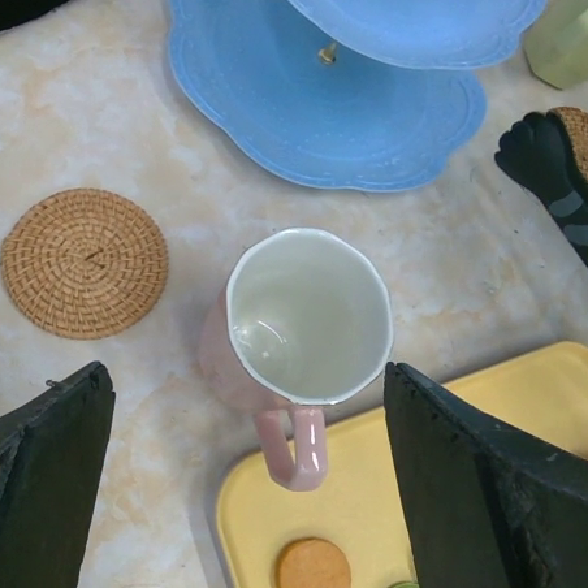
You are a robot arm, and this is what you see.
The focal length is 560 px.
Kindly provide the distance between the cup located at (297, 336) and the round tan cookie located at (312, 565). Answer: Somewhere around 134 mm.
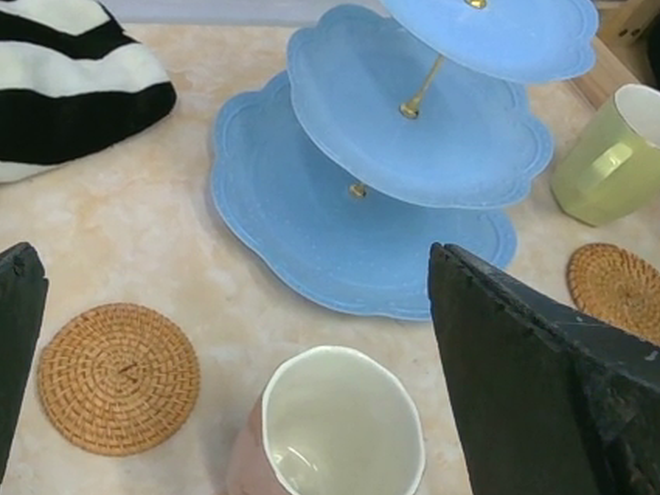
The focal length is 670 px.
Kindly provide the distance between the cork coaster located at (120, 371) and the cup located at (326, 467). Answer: Somewhere around 137 mm.
